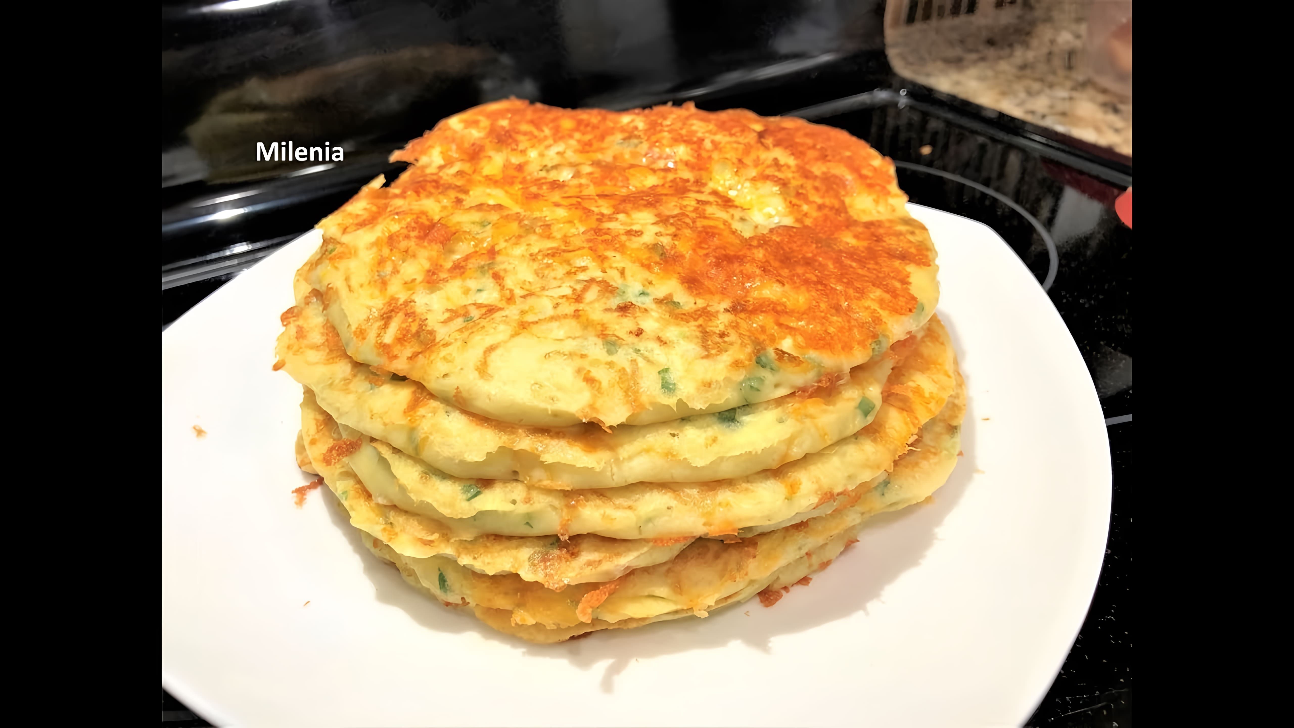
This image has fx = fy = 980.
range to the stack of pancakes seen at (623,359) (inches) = 9.9
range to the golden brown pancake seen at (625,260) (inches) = 11.0
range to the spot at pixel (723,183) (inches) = 12.6
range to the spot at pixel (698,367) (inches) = 9.9
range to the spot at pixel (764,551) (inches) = 10.6
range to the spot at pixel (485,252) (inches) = 11.3
